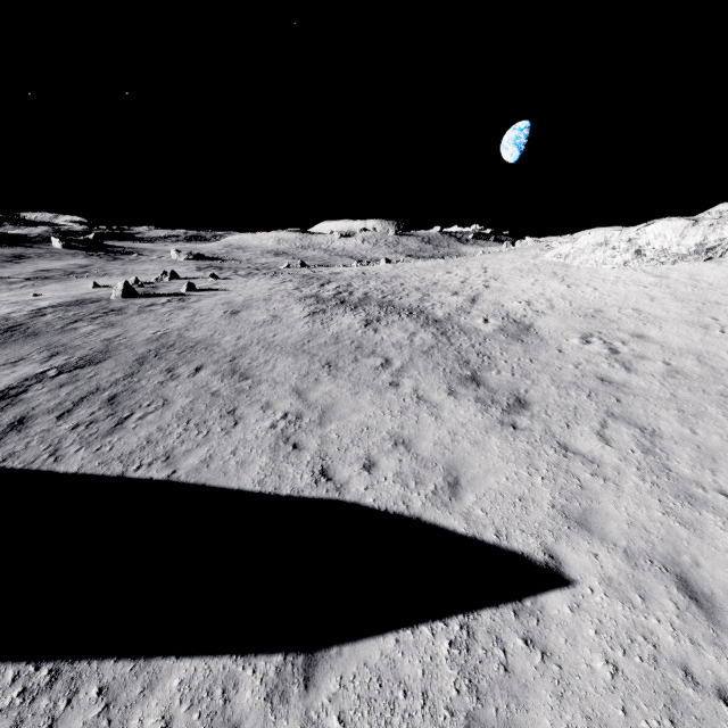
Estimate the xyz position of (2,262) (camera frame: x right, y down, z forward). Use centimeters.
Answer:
(-6285, -1772, 6334)

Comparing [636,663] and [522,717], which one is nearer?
[522,717]

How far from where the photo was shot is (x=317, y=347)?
15.3 meters

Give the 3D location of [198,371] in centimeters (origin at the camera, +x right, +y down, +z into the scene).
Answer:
(-606, 27, 1333)

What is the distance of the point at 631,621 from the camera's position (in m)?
5.34

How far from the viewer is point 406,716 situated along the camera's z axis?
4512 millimetres

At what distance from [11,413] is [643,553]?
16.0 metres

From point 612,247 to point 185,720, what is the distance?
2818 centimetres

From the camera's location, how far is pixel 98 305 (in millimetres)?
21797

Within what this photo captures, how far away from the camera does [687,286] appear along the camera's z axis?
17672 millimetres

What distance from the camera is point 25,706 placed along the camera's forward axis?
472 centimetres

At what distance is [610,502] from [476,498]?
2608mm

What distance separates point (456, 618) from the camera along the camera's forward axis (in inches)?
218

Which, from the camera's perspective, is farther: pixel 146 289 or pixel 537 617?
pixel 146 289

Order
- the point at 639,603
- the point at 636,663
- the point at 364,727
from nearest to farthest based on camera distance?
the point at 364,727 → the point at 636,663 → the point at 639,603

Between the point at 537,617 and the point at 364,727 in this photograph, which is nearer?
the point at 364,727

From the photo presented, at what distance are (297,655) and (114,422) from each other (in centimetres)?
849

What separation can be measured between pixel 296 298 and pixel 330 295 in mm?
2464

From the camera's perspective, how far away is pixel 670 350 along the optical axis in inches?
496

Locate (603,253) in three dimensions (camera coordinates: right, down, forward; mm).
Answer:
(15469, -7165, 23516)

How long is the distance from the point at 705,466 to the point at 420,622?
23.7 ft

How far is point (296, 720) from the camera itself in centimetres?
454

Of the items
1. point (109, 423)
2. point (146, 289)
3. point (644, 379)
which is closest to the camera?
point (109, 423)
